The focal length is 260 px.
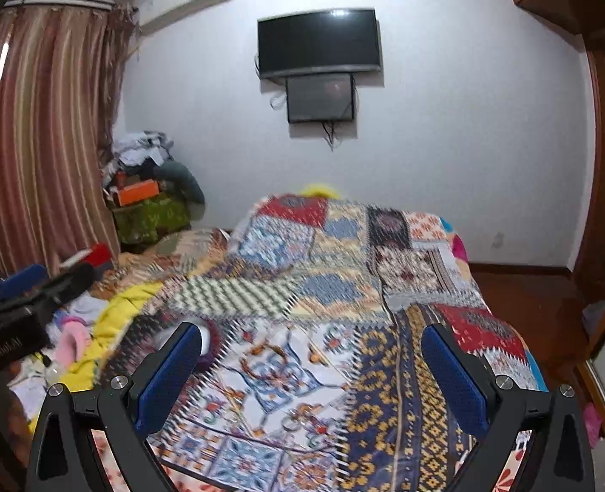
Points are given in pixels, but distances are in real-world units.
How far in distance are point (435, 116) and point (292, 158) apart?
0.927 metres

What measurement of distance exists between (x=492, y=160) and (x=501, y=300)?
0.888 metres

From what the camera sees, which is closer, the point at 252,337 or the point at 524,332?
the point at 252,337

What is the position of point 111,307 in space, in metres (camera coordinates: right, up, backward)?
(-0.480, -0.148, -0.517)

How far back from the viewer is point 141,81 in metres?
1.549

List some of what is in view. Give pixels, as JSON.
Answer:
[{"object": "bracelet", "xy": [271, 357]}]

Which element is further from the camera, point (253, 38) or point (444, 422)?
point (253, 38)

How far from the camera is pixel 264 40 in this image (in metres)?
1.245

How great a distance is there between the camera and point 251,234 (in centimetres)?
78.9

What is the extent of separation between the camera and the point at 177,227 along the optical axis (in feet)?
5.669

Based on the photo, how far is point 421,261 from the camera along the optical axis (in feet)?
2.330

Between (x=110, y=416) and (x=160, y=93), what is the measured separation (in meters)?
2.224

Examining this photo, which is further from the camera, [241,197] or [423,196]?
[241,197]

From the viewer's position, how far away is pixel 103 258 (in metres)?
1.052

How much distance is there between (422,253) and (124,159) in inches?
70.67

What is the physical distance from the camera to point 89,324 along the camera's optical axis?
23.04 inches

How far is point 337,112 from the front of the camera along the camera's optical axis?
1.347m

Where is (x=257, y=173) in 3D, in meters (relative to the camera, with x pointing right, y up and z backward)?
(-0.296, 0.477, -1.682)
